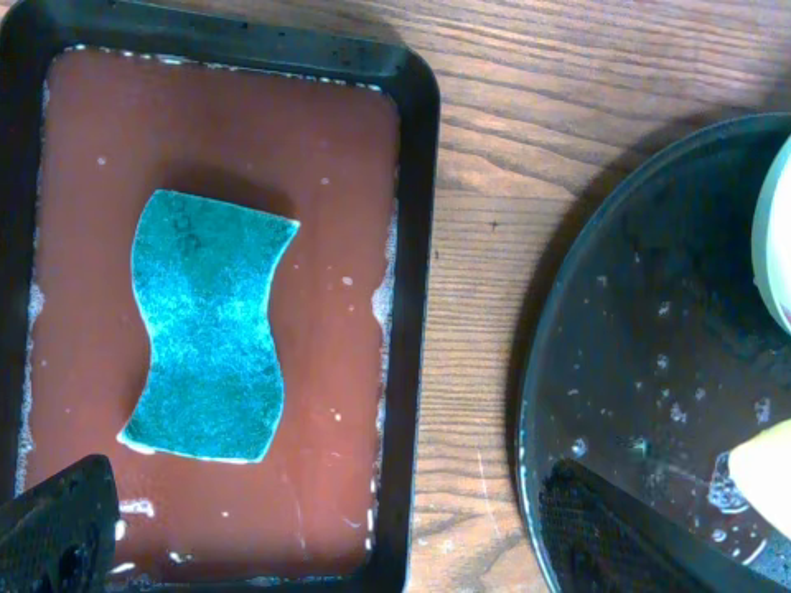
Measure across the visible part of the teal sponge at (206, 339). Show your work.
Real size ≈ 11.5 cm
Edge pixels: (195, 458), (219, 202)
Size in the image = √((219 - 195)² + (458 - 202)²) = 257 px
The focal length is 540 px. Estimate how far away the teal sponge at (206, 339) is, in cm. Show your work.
Distance from the camera = focal length · real size / size in the image = 540 · 11.5 / 257 = 24.2 cm
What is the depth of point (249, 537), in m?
0.272
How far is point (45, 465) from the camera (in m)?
0.250
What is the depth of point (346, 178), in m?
0.276
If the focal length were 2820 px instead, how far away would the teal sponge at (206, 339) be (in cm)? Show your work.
Distance from the camera = focal length · real size / size in the image = 2820 · 11.5 / 257 = 126.2 cm
